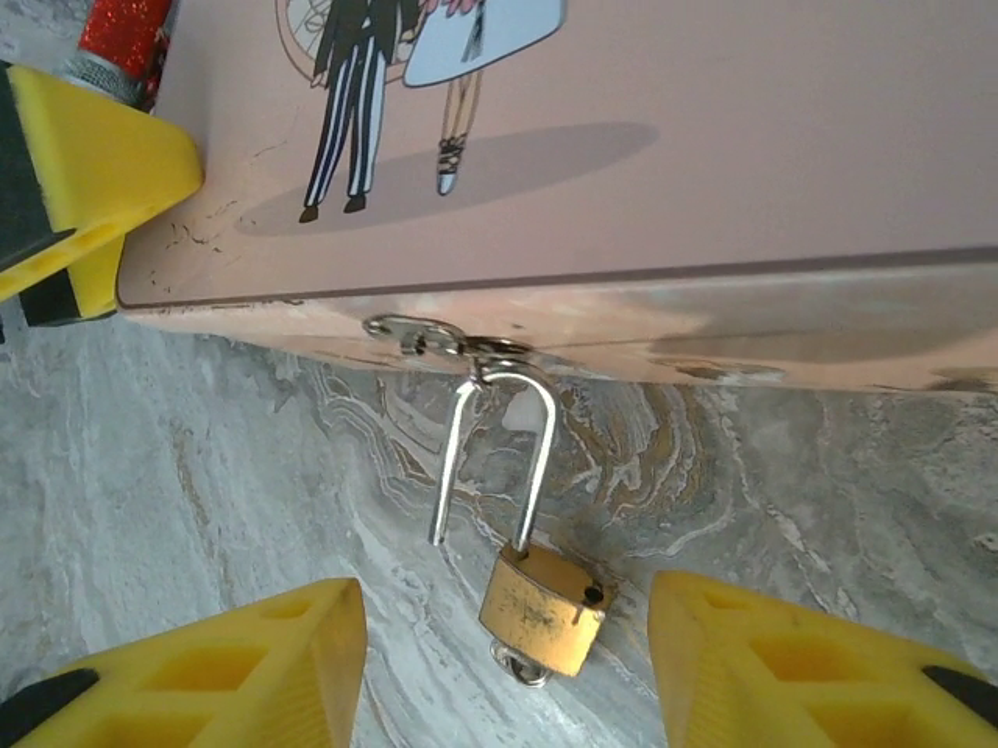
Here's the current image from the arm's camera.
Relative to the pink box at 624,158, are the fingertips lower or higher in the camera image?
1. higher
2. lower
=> 2. lower
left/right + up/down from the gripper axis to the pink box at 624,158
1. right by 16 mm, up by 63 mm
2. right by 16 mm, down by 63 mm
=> 1. right by 16 mm, up by 63 mm
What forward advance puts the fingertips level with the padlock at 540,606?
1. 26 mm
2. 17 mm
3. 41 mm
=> 3. 41 mm
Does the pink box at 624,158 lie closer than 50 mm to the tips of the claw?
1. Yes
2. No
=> 2. No
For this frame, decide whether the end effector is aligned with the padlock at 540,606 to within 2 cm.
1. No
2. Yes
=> 1. No
